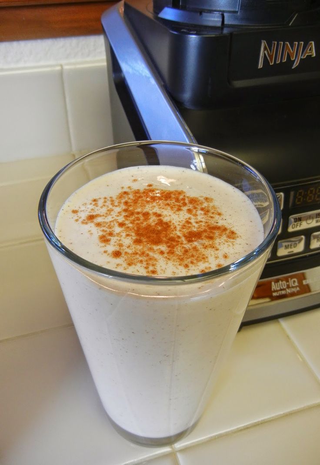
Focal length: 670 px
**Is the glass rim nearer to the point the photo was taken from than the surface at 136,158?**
yes

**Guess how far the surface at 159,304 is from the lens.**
26.3 centimeters

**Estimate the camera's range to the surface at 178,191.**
33.8 centimeters

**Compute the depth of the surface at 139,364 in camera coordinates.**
29.3 centimeters

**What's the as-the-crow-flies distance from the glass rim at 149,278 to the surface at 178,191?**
9.6 centimeters

